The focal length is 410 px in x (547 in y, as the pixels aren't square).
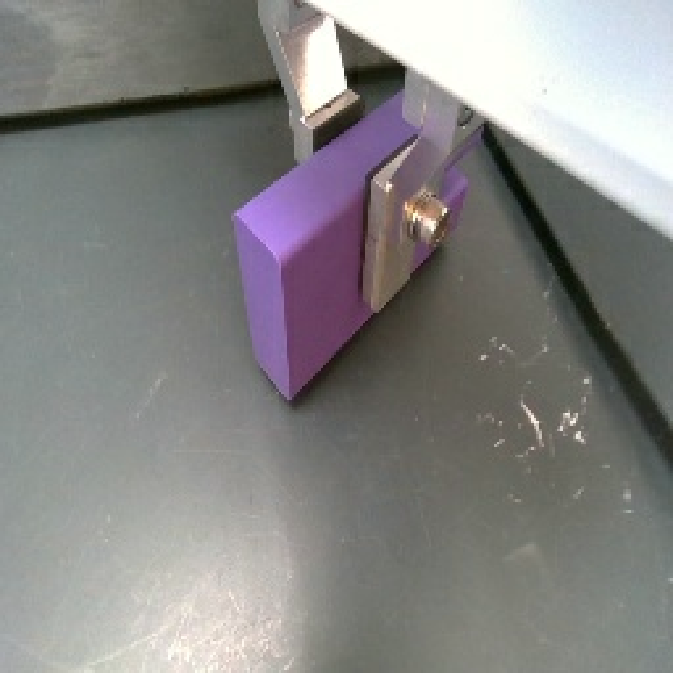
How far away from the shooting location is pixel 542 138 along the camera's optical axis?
0.065m

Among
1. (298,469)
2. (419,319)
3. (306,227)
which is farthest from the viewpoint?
(419,319)

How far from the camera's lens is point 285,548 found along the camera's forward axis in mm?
128

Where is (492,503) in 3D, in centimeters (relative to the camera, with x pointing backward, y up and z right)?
(-13.7, -4.1, 5.5)

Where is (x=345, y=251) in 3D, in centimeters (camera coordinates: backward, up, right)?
(-13.4, 2.2, 0.6)

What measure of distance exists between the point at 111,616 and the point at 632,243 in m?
0.208

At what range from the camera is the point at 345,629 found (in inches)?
4.68

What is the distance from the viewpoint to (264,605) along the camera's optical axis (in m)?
0.121

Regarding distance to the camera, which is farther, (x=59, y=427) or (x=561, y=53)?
(x=59, y=427)

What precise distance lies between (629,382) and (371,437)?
0.102 meters

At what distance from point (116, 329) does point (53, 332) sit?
24 millimetres

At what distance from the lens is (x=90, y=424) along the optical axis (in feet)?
0.470

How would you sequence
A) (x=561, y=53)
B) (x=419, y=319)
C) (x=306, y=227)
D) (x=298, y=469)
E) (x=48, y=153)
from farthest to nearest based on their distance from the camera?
(x=48, y=153) > (x=419, y=319) > (x=298, y=469) > (x=306, y=227) > (x=561, y=53)

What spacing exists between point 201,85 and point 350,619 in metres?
0.208

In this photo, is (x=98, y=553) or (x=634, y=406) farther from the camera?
(x=634, y=406)

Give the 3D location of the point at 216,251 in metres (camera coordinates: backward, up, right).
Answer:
(-0.182, 0.029, -0.049)

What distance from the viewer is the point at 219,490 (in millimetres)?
135

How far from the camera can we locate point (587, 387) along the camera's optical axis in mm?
159

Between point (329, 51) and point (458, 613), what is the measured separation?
14.0 centimetres

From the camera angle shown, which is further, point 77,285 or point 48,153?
point 48,153

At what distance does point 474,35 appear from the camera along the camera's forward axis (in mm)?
66

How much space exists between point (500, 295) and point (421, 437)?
0.215 ft

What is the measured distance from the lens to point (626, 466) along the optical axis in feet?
0.475
